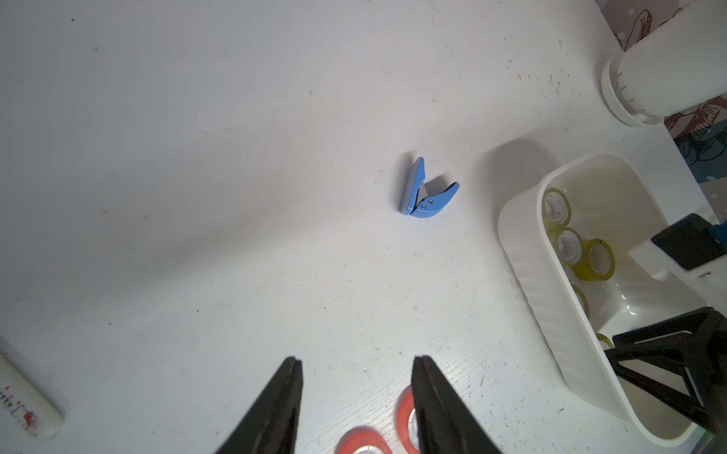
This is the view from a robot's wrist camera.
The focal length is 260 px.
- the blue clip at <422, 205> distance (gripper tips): 18 centimeters
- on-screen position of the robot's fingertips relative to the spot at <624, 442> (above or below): above
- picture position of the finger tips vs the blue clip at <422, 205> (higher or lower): lower
